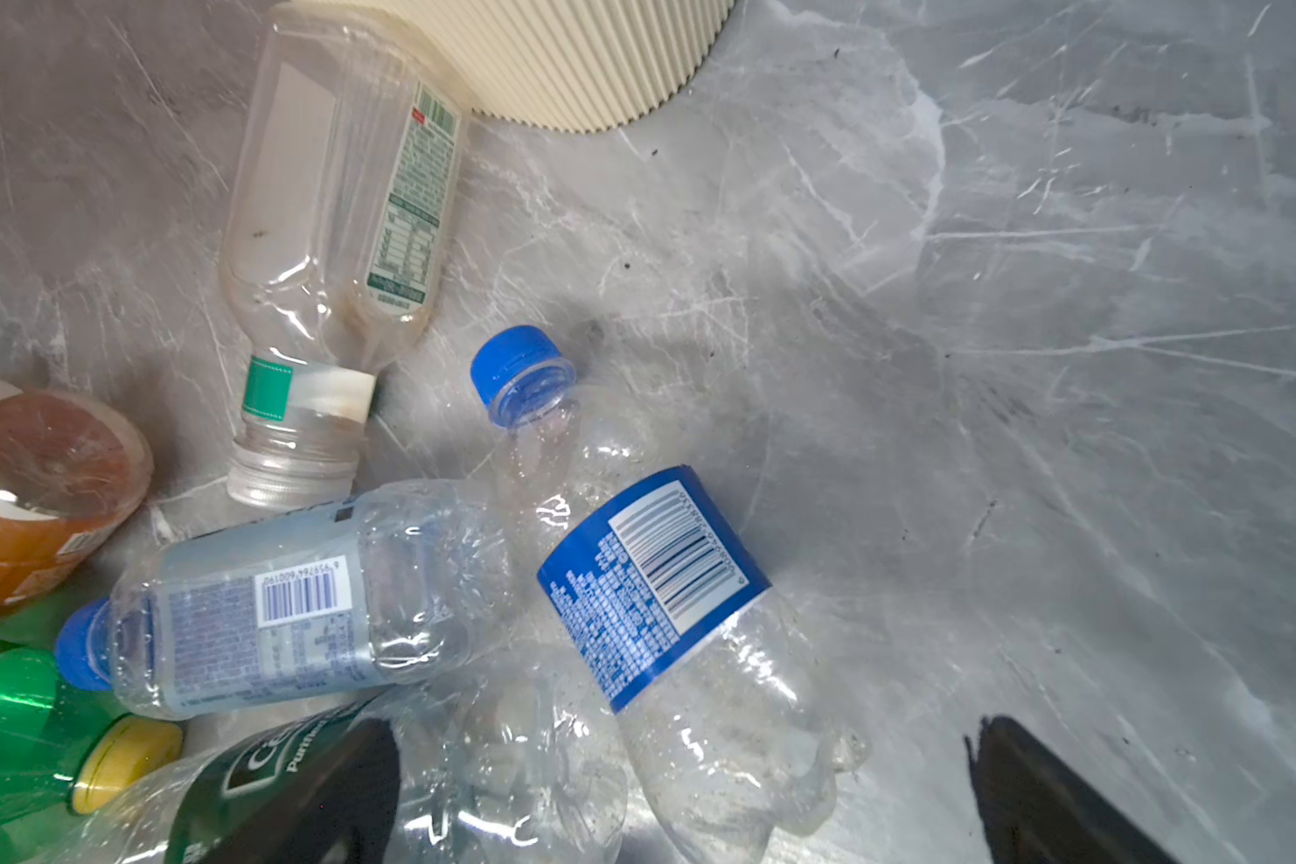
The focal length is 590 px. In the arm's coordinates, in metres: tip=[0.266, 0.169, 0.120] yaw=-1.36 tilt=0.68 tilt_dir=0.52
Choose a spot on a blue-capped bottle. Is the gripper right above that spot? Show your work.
Blue-capped bottle: pixel (672, 609)
Spot straight below the gripper: (734, 664)
Error right in the picture ≈ -0.013 m
Error up in the picture ≈ 0.014 m
Picture right, in the arm's axes = (cos(yaw), sin(yaw)) = (cos(-1.36), sin(-1.36)) = (0.209, -0.978)
Picture up, in the arm's axes = (-sin(yaw), cos(yaw)) = (0.978, 0.209)
Move = error right * picture right + error up * picture up = -0.013 * (0.209, -0.978) + 0.014 * (0.978, 0.209) = (0.011, 0.016) m
New position = tip + move = (0.266, 0.169) + (0.011, 0.016) = (0.277, 0.185) m
Distance to move = sqrt(0.011^2 + 0.016^2) = 0.019 m
Lined up (within 0.02 m)? 0.019 < 0.02, so yes
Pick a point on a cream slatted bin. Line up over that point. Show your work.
Cream slatted bin: pixel (573, 3)
Spot straight below the gripper: (734, 664)
Error right in the picture ≈ -0.043 m
Error up in the picture ≈ 0.180 m
Picture right, in the arm's axes = (cos(yaw), sin(yaw)) = (cos(-1.36), sin(-1.36)) = (0.209, -0.978)
Picture up, in the arm's axes = (-sin(yaw), cos(yaw)) = (0.978, 0.209)
Move = error right * picture right + error up * picture up = -0.043 * (0.209, -0.978) + 0.180 * (0.978, 0.209) = (0.167, 0.080) m
New position = tip + move = (0.266, 0.169) + (0.167, 0.080) = (0.433, 0.249) m
Distance to move = sqrt(0.167^2 + 0.080^2) = 0.185 m
Lined up before the move (within 0.02 m)? 0.185 >= 0.02, so no
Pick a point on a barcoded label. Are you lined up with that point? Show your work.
Barcoded label: pixel (304, 590)
Spot straight below the gripper: (734, 664)
Error right in the picture ≈ -0.128 m
Error up in the picture ≈ 0.016 m
Picture right, in the arm's axes = (cos(yaw), sin(yaw)) = (cos(-1.36), sin(-1.36)) = (0.209, -0.978)
Picture up, in the arm's axes = (-sin(yaw), cos(yaw)) = (0.978, 0.209)
Move = error right * picture right + error up * picture up = -0.128 * (0.209, -0.978) + 0.016 * (0.978, 0.209) = (-0.011, 0.129) m
New position = tip + move = (0.266, 0.169) + (-0.011, 0.129) = (0.255, 0.298) m
Distance to move = sqrt((-0.011)^2 + 0.129^2) = 0.129 m
Lined up (within 0.02 m)? 0.129 >= 0.02, so no
